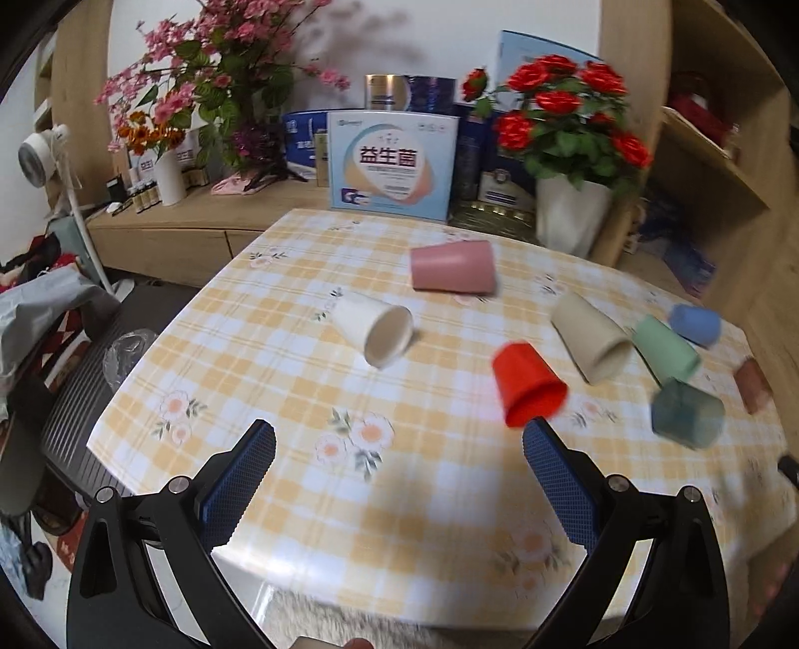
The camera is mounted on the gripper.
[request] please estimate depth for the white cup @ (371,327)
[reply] 27.5 cm
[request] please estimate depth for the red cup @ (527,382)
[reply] 23.9 cm
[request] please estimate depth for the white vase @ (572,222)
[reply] 50.0 cm
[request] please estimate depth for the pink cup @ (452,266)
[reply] 37.4 cm
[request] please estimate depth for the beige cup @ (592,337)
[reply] 28.9 cm
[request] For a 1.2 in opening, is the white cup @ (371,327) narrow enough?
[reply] No
